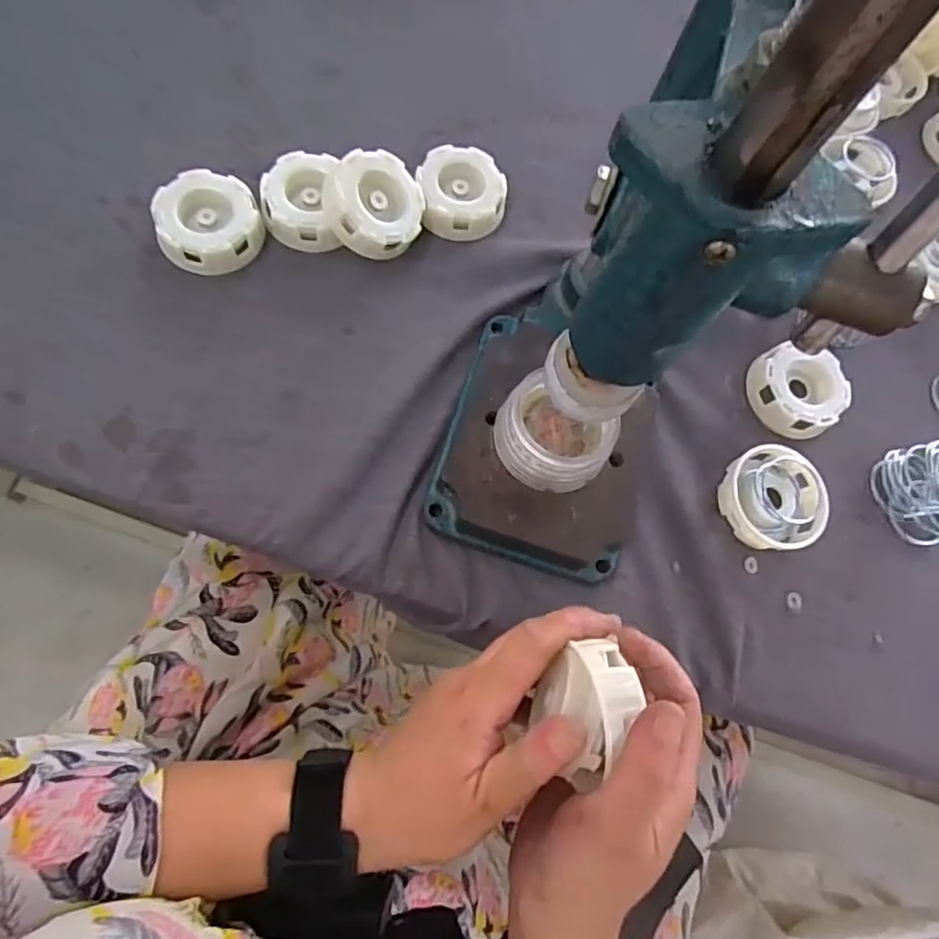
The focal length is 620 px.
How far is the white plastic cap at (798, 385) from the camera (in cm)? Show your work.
Edges: (745, 390), (851, 390)
Actual span: about 7.2 cm
Span in pixels = 851 - 745 = 106 px
Depth = focal length * actual span / span in pixels = 620 * 7.2 / 106 = 42.1 cm
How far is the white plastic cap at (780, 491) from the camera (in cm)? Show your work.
Edges: (716, 497), (828, 497)
Actual span: about 7.2 cm
Span in pixels = 828 - 716 = 112 px
Depth = focal length * actual span / span in pixels = 620 * 7.2 / 112 = 39.9 cm
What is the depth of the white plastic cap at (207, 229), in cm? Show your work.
Edges: (152, 222), (263, 222)
Actual span: about 7.2 cm
Span in pixels = 263 - 152 = 111 px
Depth = focal length * actual span / span in pixels = 620 * 7.2 / 111 = 40.2 cm
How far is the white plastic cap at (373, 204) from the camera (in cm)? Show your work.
Edges: (373, 150), (374, 260)
Actual span: about 7.2 cm
Span in pixels = sqrt((374 - 373)^2 + (260 - 150)^2) = 110 px
Depth = focal length * actual span / span in pixels = 620 * 7.2 / 110 = 40.6 cm
